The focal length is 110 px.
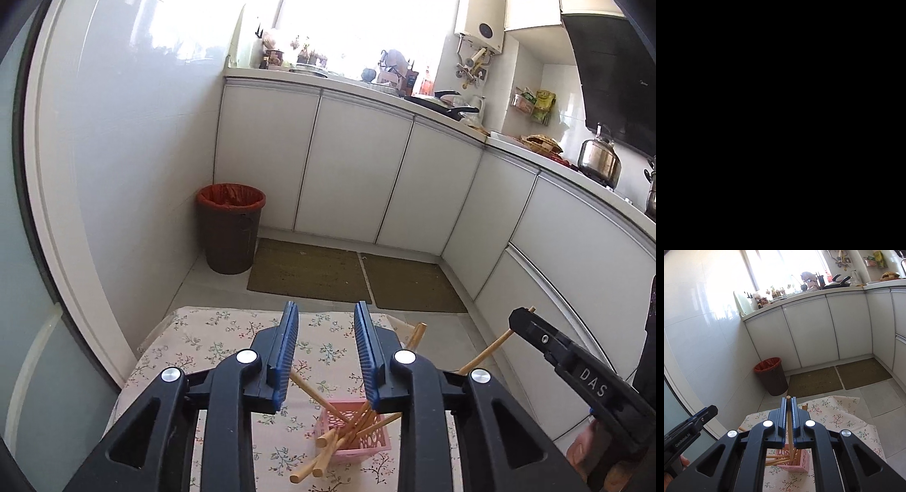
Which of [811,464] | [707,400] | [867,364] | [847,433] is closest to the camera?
[847,433]

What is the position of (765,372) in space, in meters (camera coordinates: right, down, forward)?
(-0.158, 0.008, 0.924)

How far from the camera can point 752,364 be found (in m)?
1.059

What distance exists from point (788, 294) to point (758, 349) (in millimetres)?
898

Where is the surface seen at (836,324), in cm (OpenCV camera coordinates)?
(45.4, -41.8, 89.8)

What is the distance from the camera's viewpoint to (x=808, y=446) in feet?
0.205

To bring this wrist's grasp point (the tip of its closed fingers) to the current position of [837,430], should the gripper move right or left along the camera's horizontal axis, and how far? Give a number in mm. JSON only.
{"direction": "right", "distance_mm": 182}

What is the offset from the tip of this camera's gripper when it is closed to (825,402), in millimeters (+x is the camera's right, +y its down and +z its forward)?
(168, 97, 326)

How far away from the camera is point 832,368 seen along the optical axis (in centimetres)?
112.8

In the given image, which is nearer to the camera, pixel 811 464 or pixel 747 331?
pixel 811 464

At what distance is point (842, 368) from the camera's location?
1.067m

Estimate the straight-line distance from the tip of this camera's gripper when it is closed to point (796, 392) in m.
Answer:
0.908

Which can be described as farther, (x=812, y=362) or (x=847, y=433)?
(x=812, y=362)

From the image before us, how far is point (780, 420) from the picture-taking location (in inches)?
3.19

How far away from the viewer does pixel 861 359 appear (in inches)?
40.72

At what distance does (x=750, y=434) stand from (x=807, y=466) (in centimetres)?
31.5

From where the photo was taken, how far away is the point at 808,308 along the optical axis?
87.3 cm

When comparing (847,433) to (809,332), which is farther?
(809,332)

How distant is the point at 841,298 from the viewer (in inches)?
29.87

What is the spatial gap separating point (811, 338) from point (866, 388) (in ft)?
2.141

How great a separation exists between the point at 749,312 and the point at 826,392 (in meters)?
1.113

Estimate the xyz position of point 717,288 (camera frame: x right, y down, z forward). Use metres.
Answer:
(-0.578, -0.698, 0.653)

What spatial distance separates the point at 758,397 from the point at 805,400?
0.430 metres

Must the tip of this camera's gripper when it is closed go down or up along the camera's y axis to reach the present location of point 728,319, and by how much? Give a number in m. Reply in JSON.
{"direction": "up", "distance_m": 0.458}

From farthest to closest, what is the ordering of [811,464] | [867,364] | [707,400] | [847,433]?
[867,364], [707,400], [811,464], [847,433]

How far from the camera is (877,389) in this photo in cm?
67.1

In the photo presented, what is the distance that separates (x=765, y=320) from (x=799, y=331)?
0.336m
